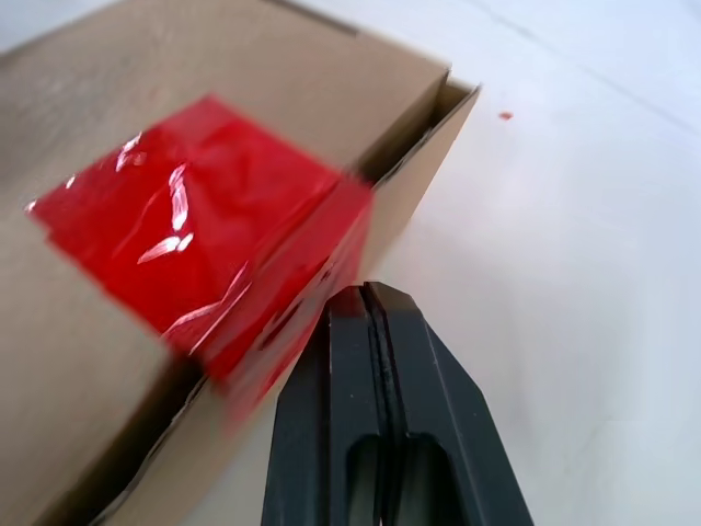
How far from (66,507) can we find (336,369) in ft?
0.139

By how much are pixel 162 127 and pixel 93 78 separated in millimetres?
31

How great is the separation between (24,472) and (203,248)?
42 millimetres

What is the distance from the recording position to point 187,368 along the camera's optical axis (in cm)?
6.9

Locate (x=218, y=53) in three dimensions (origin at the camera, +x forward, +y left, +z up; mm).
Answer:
(119, 34, 57)

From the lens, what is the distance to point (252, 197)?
0.085m

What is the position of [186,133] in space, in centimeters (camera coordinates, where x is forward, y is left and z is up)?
(9.6, 3.4, 2.8)

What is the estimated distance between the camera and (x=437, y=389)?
0.063 m

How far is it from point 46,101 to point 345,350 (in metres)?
0.096

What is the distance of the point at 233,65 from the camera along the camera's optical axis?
116 mm

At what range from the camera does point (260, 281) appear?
7.6 centimetres

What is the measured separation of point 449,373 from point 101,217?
6.9 centimetres

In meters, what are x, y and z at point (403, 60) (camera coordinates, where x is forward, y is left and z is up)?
(0.122, -0.017, 0.057)

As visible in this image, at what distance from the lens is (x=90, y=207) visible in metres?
0.083

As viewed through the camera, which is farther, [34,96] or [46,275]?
[34,96]

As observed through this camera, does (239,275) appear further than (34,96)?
No

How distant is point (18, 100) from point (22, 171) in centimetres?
2.5

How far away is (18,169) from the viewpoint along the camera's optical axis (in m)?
0.091

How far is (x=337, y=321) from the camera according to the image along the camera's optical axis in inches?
2.98

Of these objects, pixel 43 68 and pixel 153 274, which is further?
pixel 43 68

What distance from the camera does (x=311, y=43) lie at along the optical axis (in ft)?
0.408
